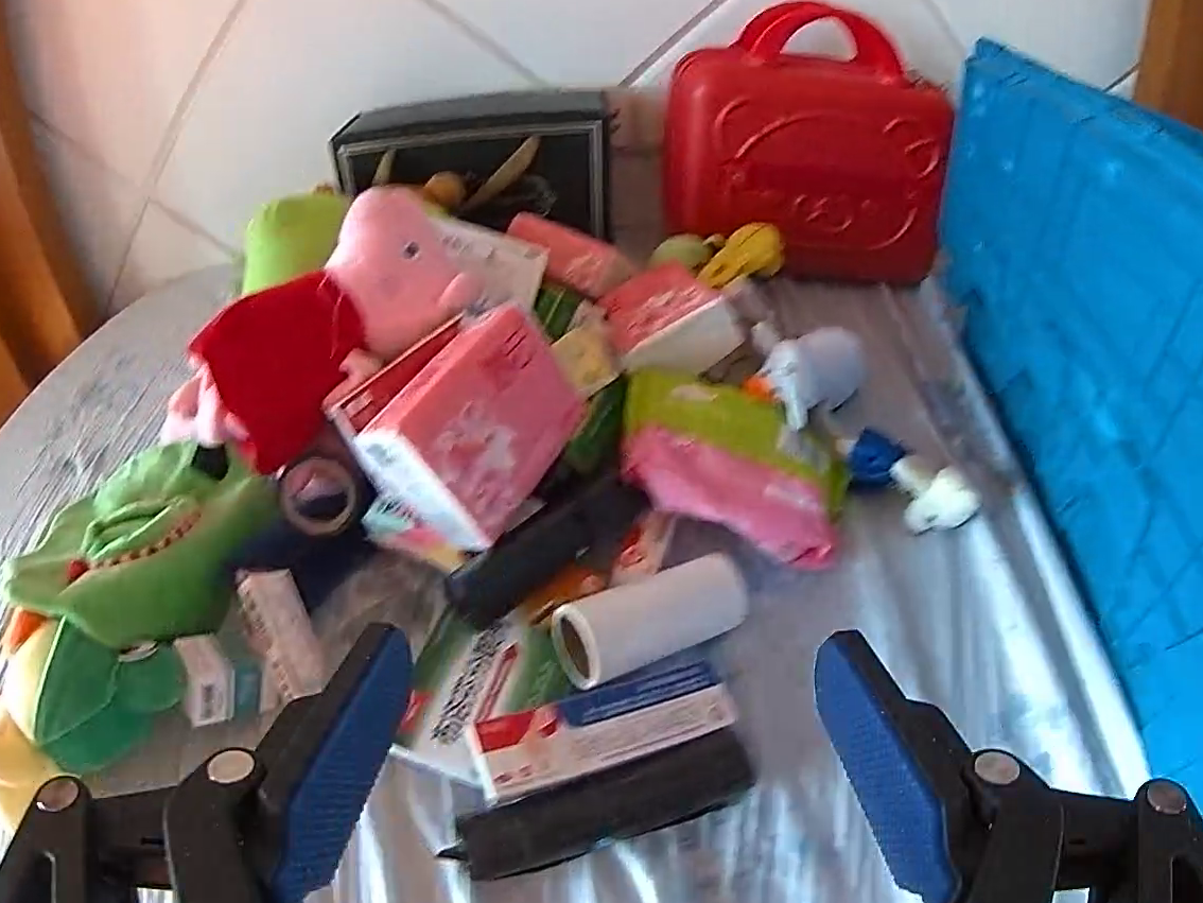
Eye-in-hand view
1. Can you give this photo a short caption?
Gripper facing a cluttered table of toys and boxes
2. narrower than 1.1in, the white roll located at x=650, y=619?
no
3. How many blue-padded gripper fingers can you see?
I can see two blue-padded gripper fingers.
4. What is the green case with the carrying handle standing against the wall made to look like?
The case is red, not green.
